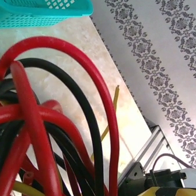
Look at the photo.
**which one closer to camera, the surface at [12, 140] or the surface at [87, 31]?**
surface at [12, 140]

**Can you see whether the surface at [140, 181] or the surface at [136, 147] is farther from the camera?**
surface at [136, 147]

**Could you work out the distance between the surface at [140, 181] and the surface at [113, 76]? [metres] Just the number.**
0.318

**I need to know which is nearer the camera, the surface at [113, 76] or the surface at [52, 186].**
surface at [52, 186]

